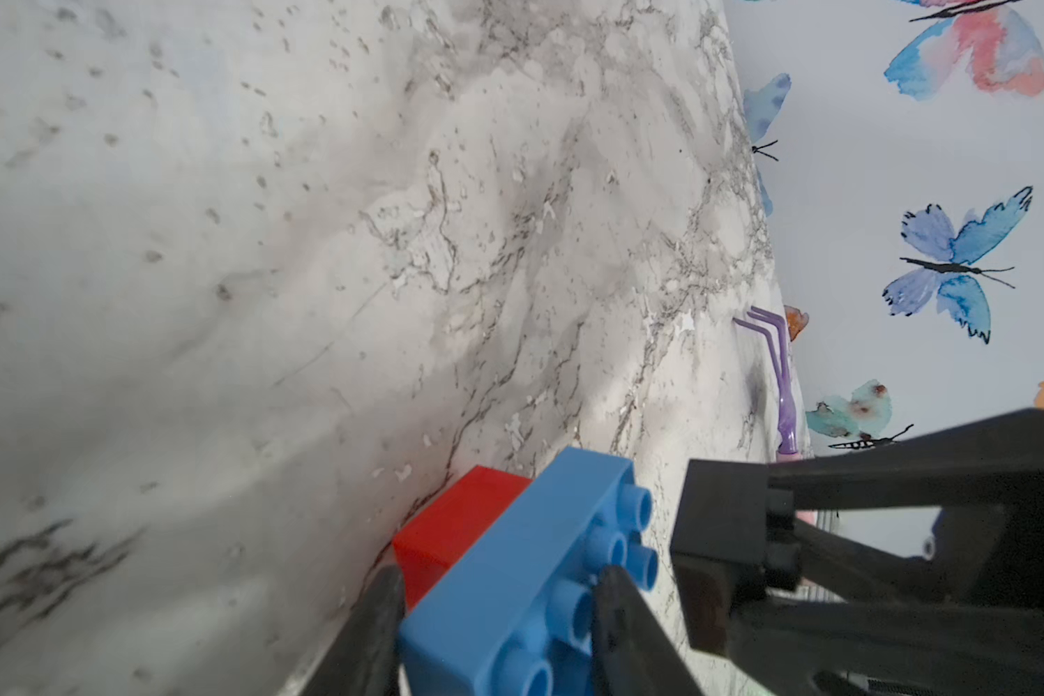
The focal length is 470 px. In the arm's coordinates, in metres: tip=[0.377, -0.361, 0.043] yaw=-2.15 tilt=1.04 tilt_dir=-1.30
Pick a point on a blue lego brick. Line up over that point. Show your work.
Blue lego brick: pixel (496, 641)
Spot straight below the gripper: (491, 585)
Error right in the image ~ -0.014 m
Error up in the image ~ -0.003 m
Image right, in the arm's axes = (cos(yaw), sin(yaw)) = (cos(-2.15), sin(-2.15)) = (-0.547, -0.837)
Image up, in the arm's axes = (-sin(yaw), cos(yaw)) = (0.837, -0.547)
Move = error right * image right + error up * image up = -0.014 * (-0.547, -0.837) + (-0.003) * (0.837, -0.547) = (0.005, 0.013) m
Goal = tip + move = (0.377, -0.361) + (0.005, 0.013) = (0.382, -0.348) m
Length of the move = sqrt(0.005**2 + 0.013**2) = 0.014 m
Lined up before moving (within 0.02 m)? 0.014 < 0.02, so yes
